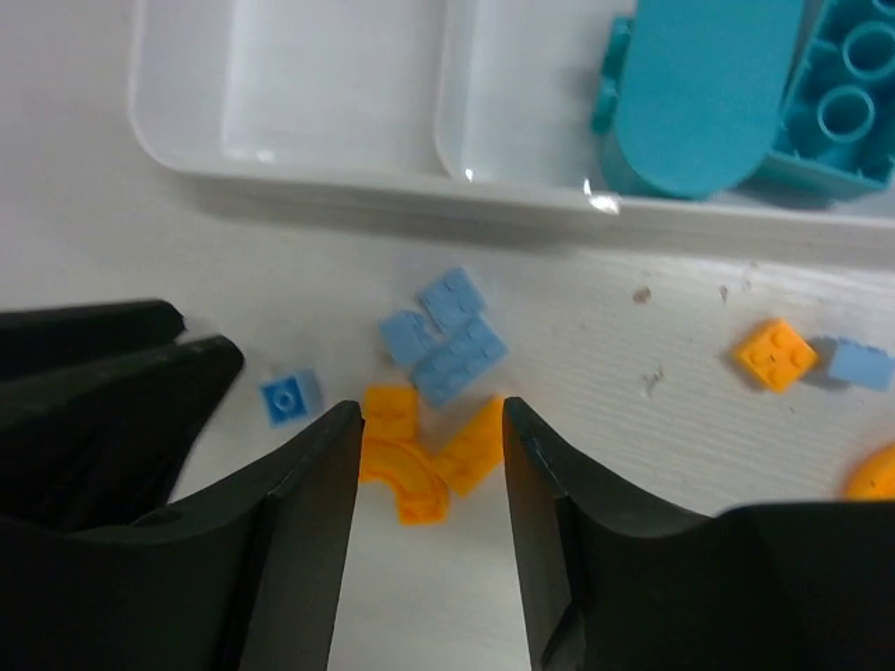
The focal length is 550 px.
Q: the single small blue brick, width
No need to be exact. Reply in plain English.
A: 0.02 meters or so.
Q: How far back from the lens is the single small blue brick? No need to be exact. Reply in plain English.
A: Estimated at 0.18 meters.
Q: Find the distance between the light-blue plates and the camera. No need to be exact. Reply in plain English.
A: The light-blue plates sits about 0.18 meters away.
